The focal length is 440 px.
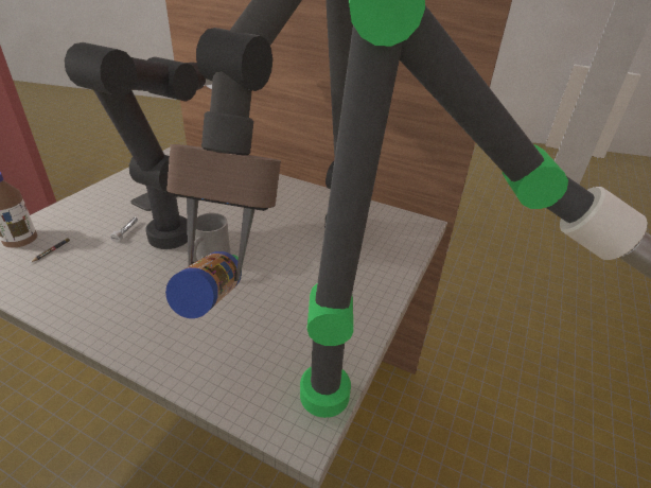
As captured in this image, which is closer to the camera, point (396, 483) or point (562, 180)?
point (562, 180)

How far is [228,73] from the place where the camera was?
535 millimetres

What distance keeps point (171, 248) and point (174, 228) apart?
43mm

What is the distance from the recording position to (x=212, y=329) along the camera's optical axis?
29.91 inches

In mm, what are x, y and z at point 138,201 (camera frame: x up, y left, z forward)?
(106, 458, 1067)

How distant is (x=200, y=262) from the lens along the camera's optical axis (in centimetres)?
57.9

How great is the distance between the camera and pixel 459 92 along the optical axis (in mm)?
398

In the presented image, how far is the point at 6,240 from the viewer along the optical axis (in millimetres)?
902

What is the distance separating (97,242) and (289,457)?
0.637 meters

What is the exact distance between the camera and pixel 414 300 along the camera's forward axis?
1331mm

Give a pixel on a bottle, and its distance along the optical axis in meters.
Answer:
(7, 211), 0.869 meters

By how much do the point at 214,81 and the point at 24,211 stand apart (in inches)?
24.05

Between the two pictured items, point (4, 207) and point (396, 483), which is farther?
point (396, 483)

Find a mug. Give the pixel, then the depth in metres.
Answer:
[210,239], 0.853 metres

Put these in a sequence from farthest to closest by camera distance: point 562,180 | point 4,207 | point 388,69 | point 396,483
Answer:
point 396,483 → point 4,207 → point 562,180 → point 388,69

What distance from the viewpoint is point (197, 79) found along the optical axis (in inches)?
33.37

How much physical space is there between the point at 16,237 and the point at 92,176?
1.790 meters

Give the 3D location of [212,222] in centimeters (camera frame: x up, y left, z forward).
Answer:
(4.6, 23.5, 90.9)

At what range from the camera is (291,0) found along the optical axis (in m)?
0.559
